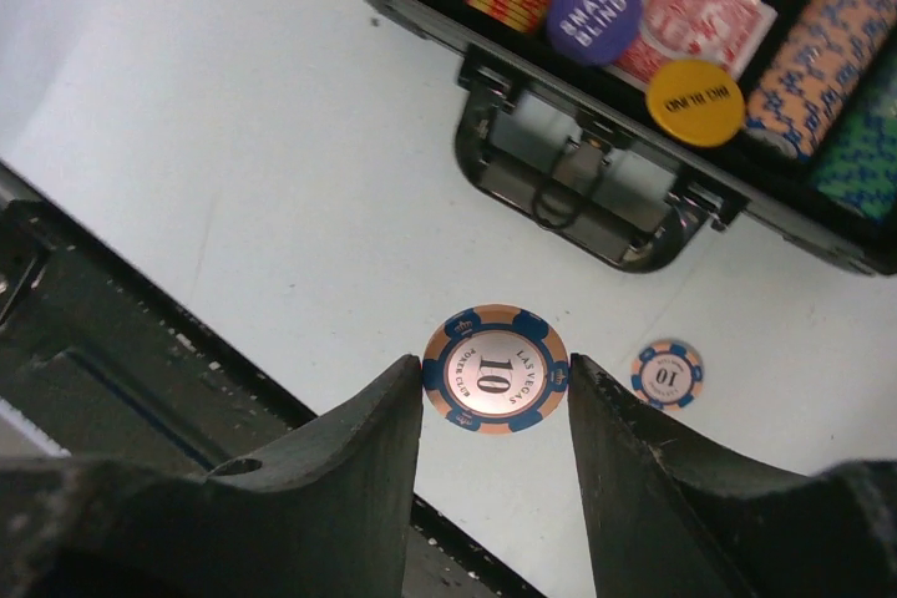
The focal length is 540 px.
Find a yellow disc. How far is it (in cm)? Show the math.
Pixel: (695, 102)
Endpoints: (662, 67), (731, 137)
Span in the image = sqrt((731 - 662)^2 + (137 - 67)^2) = 98 px
Physical span: about 4.8 cm
Depth = focal length * physical span / span in the image = 540 * 4.8 / 98 = 26.4 cm
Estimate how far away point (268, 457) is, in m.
0.076
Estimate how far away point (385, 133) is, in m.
0.318
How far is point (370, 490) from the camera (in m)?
0.085
